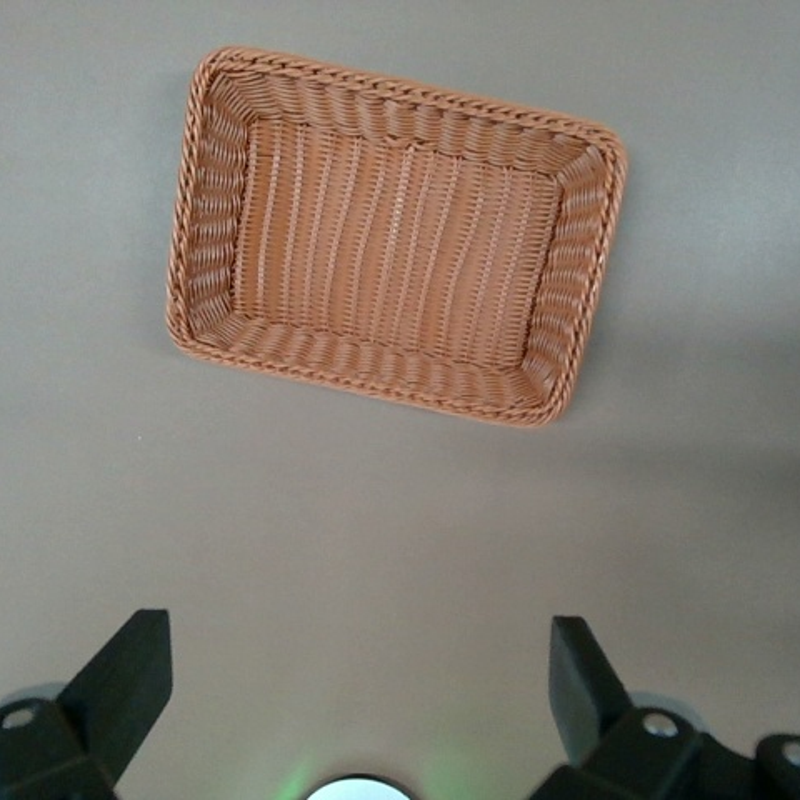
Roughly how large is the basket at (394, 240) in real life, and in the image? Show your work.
Real size ≈ 34.5 cm
Edge pixels: (178, 193), (598, 283)
Size in the image = √((598 − 178)² + (283 − 193)²) = 430 px
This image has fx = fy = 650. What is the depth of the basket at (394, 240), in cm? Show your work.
Depth = focal length × real size / size in the image = 650 × 34.5 / 430 = 52.2 cm
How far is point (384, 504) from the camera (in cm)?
63.5
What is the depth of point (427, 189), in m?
0.561
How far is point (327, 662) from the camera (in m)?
0.678
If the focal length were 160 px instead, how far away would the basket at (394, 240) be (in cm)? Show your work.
Depth = focal length × real size / size in the image = 160 × 34.5 / 430 = 12.8 cm
